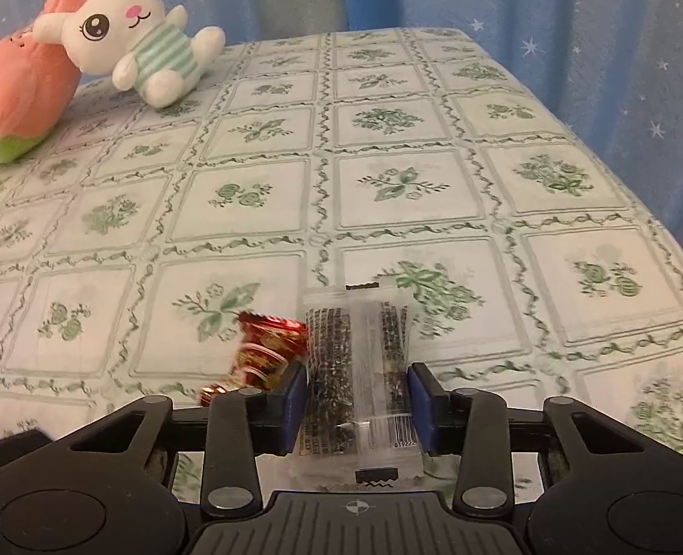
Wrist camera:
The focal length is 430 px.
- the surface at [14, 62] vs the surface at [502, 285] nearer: The surface at [502, 285]
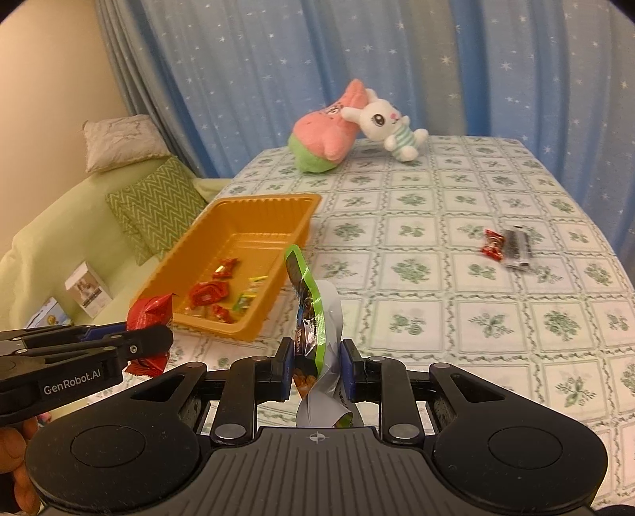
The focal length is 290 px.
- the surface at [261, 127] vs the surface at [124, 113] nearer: The surface at [261, 127]
